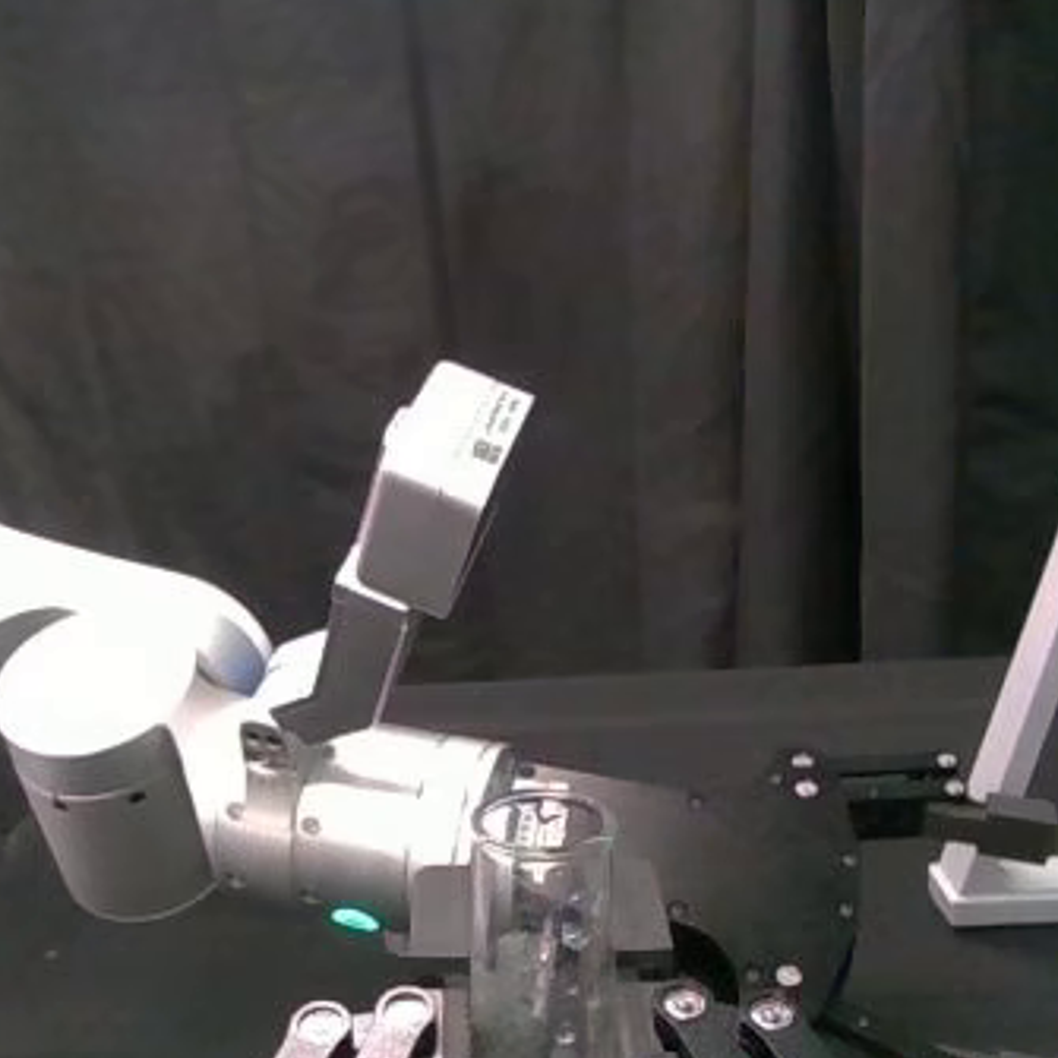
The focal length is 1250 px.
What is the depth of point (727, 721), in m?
0.647
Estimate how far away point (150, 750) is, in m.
0.347
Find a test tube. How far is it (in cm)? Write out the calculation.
Location: (541, 942)
Endpoints: (472, 974), (611, 974)
Apparent size = 611 − 472 = 139 px
True size ≈ 1.6 cm
Distance from the camera = focal length × true size / apparent size = 1250 × 1.6 / 139 = 14.4 cm
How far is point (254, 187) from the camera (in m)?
1.164
